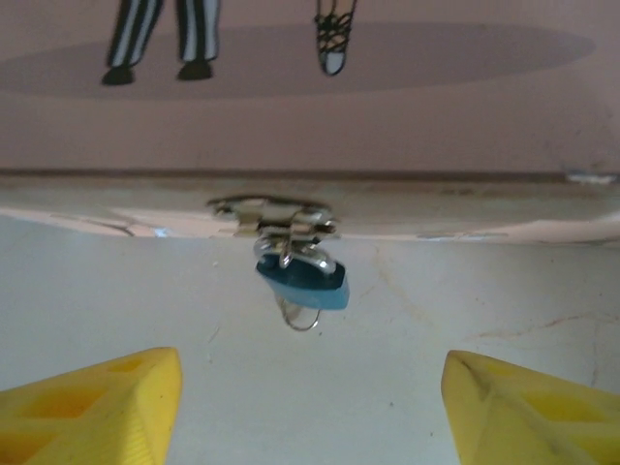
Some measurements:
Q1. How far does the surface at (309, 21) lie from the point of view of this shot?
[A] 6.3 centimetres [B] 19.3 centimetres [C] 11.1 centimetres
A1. [A]

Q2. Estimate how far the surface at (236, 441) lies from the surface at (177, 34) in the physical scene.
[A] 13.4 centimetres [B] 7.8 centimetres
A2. [A]

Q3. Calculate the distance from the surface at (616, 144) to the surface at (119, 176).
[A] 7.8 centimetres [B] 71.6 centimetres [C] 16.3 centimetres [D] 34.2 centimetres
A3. [A]

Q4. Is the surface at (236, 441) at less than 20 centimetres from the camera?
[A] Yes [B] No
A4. [A]

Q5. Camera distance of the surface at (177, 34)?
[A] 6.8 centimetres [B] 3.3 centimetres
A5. [A]

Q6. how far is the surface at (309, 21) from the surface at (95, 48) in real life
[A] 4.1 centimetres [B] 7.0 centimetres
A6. [A]

